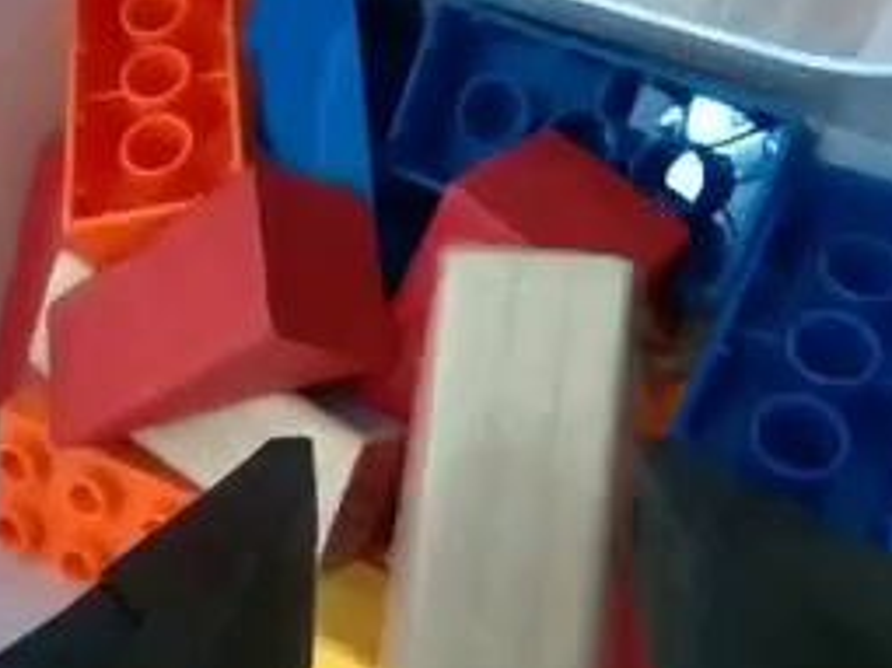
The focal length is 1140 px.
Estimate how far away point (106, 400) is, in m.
0.186
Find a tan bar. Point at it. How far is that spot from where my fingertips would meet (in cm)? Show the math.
Where the fingertips would meet: pixel (469, 494), depth ≈ 11.0 cm
Tan bar: pixel (494, 547), depth ≈ 13.6 cm
Ahead = object depth - fingertip depth = 13.6 - 11.0 = 2.6 cm
Right of the fingertips ≈ 0.6 cm
Down from the fingertips ≈ 1.1 cm
Straight-line distance = √(ahead² + right² + down²) = √(2.6² + 0.6² + 1.1²) = 2.9 cm
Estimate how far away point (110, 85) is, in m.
0.208
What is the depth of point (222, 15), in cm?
20.1
